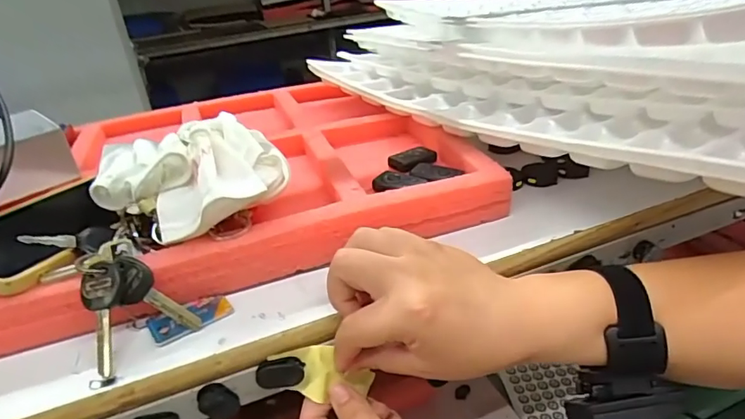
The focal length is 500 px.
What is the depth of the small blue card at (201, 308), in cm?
32.0
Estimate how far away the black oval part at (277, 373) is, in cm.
30.8
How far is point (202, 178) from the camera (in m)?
0.32
